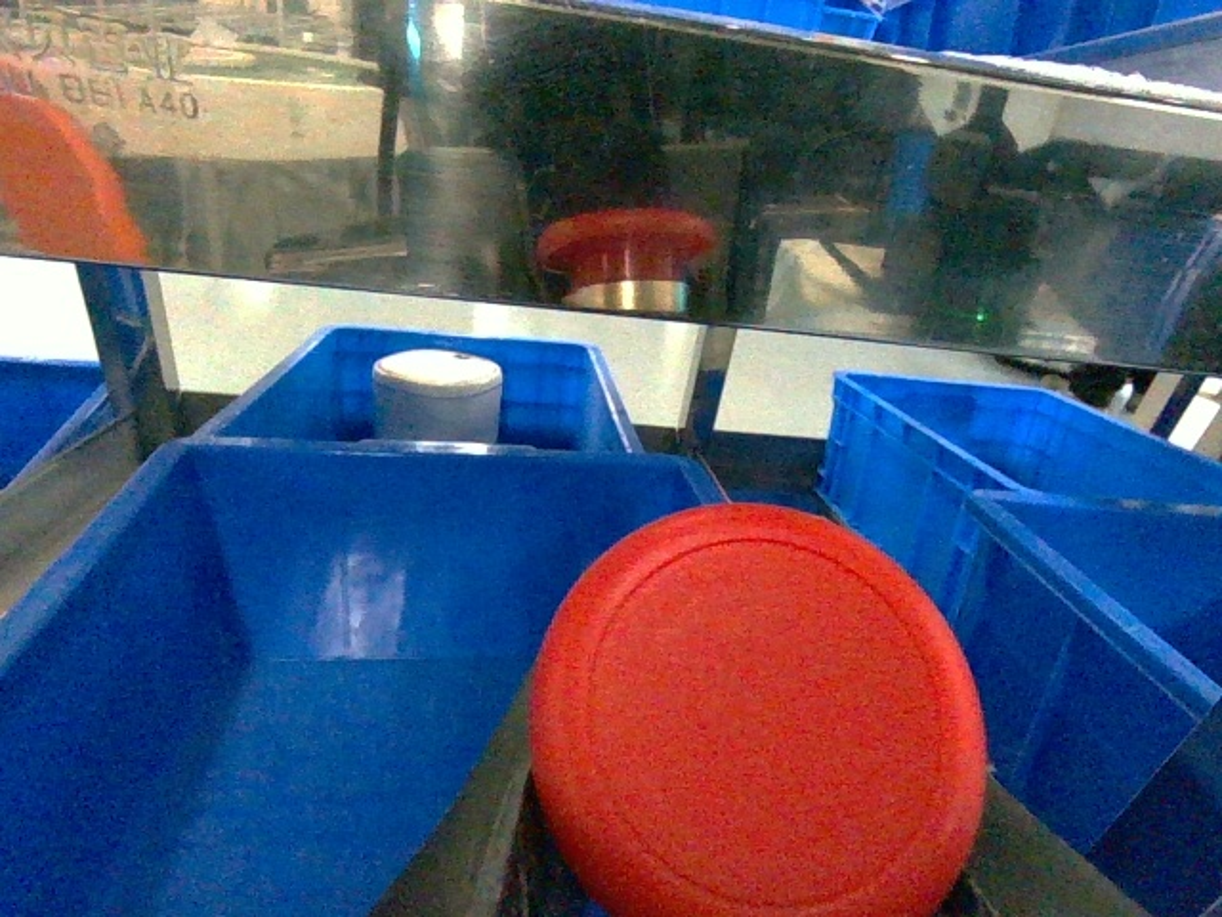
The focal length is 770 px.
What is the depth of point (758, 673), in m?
0.064
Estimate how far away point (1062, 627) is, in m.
0.489
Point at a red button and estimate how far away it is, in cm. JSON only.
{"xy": [758, 709], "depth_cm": 6.3}
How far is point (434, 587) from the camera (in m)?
0.565
